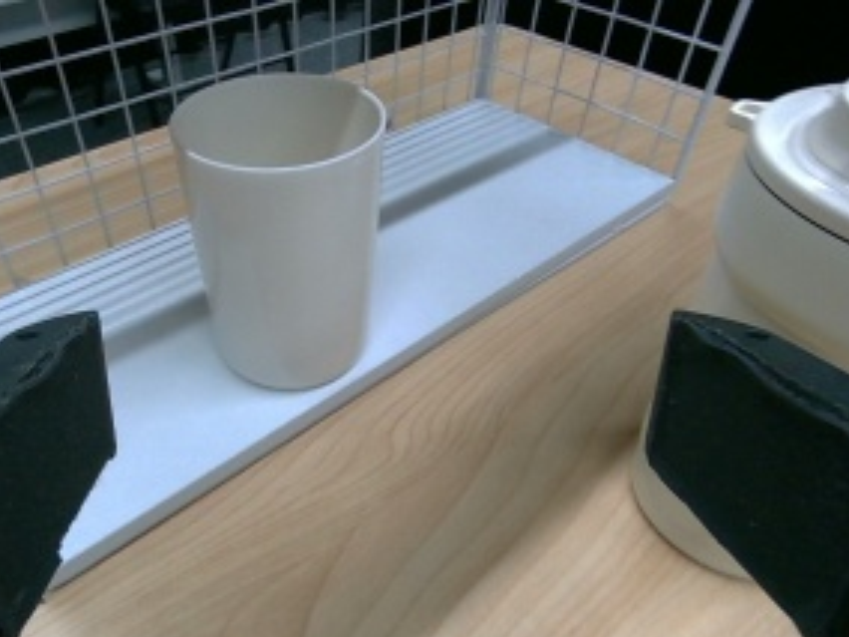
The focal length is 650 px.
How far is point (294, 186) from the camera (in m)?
0.20
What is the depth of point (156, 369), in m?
0.28
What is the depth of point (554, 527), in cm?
23.8
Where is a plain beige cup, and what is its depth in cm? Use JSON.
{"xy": [282, 225], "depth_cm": 20.7}
